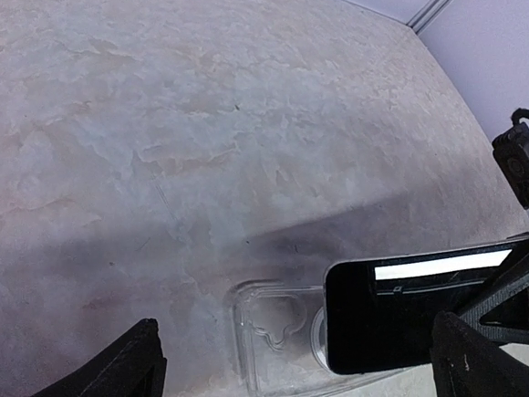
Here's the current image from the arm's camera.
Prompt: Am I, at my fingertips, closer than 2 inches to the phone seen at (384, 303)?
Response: no

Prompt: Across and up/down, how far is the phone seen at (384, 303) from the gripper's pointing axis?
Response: right by 1.9 inches / down by 1.8 inches

